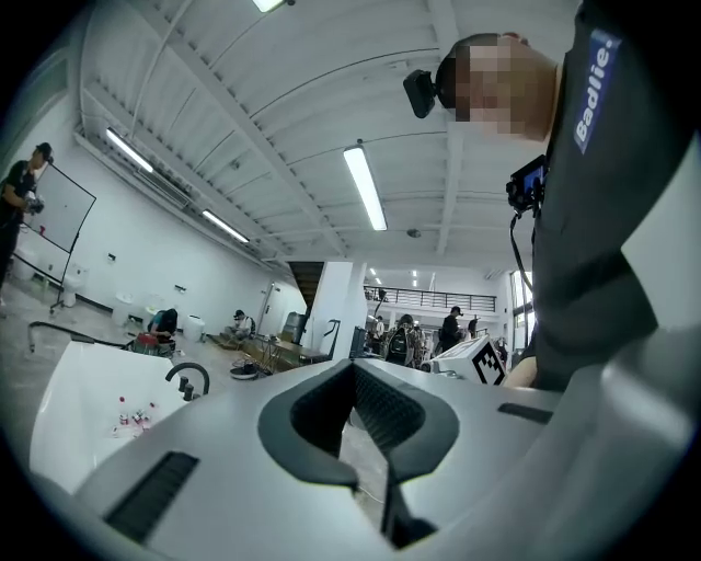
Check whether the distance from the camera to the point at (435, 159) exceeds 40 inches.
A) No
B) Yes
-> B
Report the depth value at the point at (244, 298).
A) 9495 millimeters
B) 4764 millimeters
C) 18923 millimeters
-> B
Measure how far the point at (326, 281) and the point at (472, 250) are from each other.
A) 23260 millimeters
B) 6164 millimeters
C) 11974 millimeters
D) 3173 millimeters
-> D
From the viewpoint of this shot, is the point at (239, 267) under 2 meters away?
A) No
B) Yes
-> A
